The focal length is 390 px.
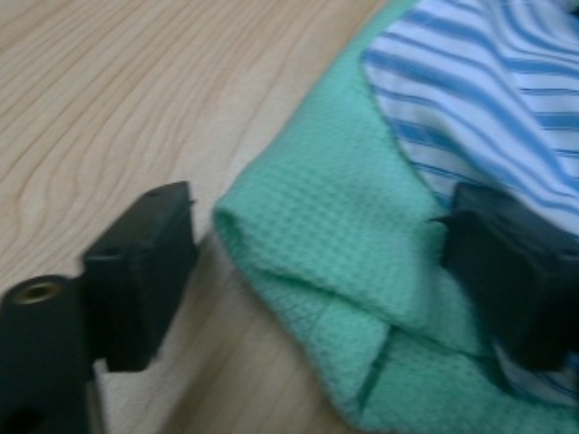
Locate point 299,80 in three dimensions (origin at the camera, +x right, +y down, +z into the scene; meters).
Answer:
(0.003, -0.045, 0.130)

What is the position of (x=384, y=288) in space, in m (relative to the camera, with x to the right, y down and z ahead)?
(0.019, 0.014, 0.078)

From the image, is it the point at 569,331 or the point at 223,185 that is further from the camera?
the point at 223,185

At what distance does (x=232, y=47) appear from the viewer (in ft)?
0.45

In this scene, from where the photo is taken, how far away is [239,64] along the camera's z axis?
5.23 inches

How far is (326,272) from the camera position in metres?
0.08

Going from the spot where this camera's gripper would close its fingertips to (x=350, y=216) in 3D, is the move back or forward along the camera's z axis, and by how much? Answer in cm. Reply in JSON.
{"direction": "back", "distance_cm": 3.0}

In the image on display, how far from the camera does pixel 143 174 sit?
0.379 feet

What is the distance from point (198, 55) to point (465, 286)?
11.2 cm

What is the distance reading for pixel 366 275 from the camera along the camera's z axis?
78 millimetres

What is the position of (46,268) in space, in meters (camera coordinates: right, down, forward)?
(-0.064, 0.014, 0.104)

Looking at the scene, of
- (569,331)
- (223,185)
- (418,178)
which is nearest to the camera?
(569,331)

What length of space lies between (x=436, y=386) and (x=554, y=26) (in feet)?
0.35

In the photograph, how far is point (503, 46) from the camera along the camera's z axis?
110 millimetres

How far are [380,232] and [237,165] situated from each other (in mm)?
52

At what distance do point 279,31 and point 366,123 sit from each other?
67 millimetres

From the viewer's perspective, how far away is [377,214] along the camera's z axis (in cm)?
8.3

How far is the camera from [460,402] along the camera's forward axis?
74 mm

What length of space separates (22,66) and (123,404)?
11.6 centimetres

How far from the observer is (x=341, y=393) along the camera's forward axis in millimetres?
73

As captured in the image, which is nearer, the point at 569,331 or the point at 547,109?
the point at 569,331

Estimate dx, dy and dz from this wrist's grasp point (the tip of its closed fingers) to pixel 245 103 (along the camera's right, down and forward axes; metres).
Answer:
(-0.025, -0.038, 0.015)

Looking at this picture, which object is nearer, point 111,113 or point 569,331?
point 569,331

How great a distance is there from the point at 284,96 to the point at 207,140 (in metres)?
0.03

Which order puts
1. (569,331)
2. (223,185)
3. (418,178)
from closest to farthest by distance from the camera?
(569,331)
(418,178)
(223,185)

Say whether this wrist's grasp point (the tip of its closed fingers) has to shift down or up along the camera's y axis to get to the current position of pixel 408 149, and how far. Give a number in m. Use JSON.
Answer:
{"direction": "up", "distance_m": 0.018}

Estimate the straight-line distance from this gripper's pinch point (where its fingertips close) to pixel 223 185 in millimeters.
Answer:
32
